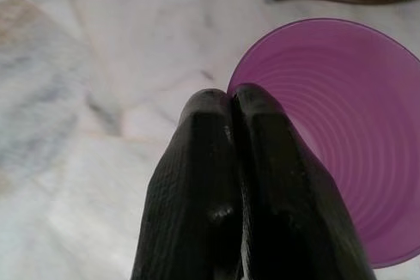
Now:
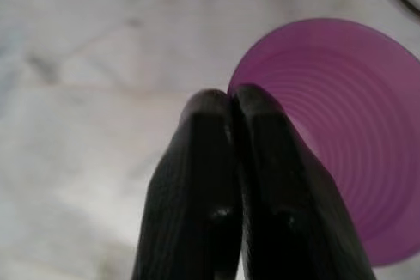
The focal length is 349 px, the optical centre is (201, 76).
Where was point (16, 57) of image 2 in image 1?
[73, 102]
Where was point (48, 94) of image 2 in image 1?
[108, 146]
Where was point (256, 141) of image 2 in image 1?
on the gripper
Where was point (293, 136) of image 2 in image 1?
on the gripper
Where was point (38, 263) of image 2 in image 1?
out of view
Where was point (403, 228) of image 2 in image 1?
on the gripper
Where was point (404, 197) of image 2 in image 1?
on the gripper
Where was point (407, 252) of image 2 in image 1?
on the gripper
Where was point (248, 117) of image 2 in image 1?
on the gripper
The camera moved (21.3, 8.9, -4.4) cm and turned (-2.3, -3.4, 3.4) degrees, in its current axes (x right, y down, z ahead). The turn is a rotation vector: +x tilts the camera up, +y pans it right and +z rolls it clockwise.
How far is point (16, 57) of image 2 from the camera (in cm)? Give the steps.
Same point in image 1: (73, 102)
Lens distortion: small
Corrected for the turn = (73, 102) rotated by (2.3, 3.4, -3.4) degrees = (98, 94)
Parallax in x = 98 - 16 = 82 px
Pixels from centre = 98 - 201 = -103 px
Depth = (focal length × move right - pixels from centre × move ahead) / parallax = (349 × 21.3 - (-103) × (-4.4)) / 82 = (7433.7 - 453.2) / 82 = 6980.5 / 82 = 85.1 cm
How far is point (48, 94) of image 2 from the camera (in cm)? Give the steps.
Same point in image 1: (108, 146)
Lens distortion: small
Corrected for the turn = (108, 146) rotated by (2.3, 3.4, -3.4) degrees = (134, 135)
Parallax in x = 134 - 48 = 86 px
Pixels from centre = 134 - 201 = -67 px
Depth = (focal length × move right - pixels from centre × move ahead) / parallax = (349 × 21.3 - (-67) × (-4.4)) / 86 = (7433.7 - 294.8) / 86 = 7138.9 / 86 = 83.0 cm
